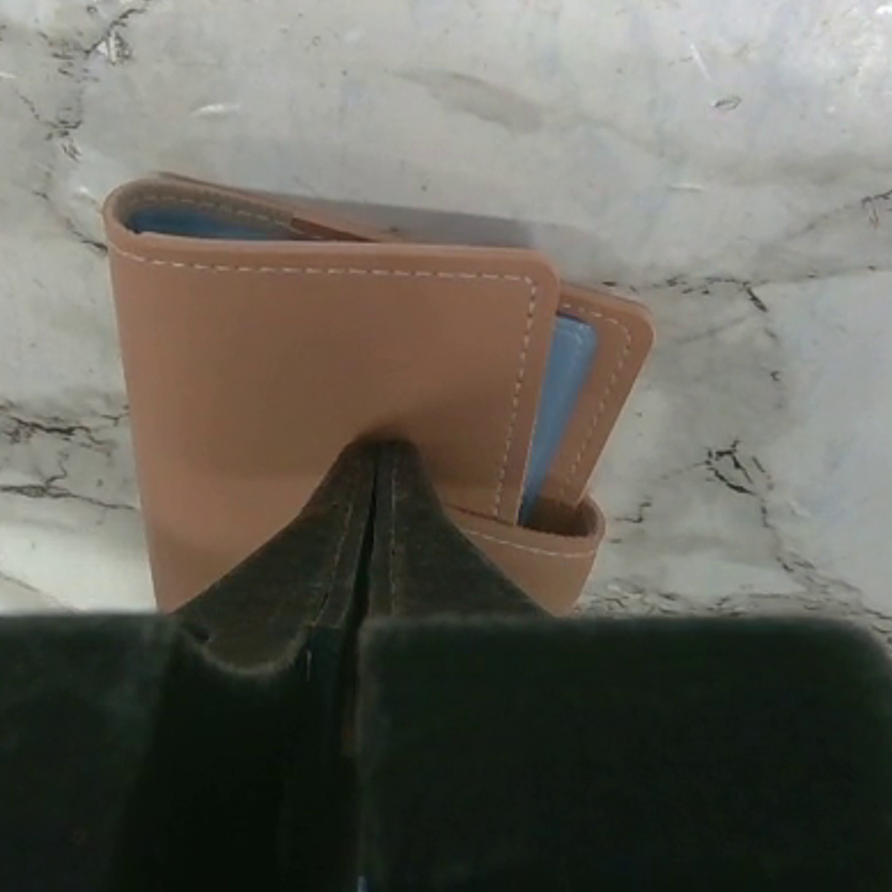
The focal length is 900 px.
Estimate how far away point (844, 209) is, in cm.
12.2
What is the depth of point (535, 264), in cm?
12.3
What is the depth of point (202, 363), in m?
0.144
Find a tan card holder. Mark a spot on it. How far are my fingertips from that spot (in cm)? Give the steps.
Where the fingertips would meet: at (381, 465), depth ≈ 14.9 cm
Tan card holder: at (287, 331), depth ≈ 13.6 cm
Ahead = object depth - fingertip depth = 13.6 - 14.9 = -1.3 cm
Right of the fingertips ≈ -1.4 cm
Down from the fingertips ≈ -2.2 cm
Distance = √(ahead² + right² + down²) = √((-1.3)² + (-1.4)² + (-2.2)²) = 2.9 cm
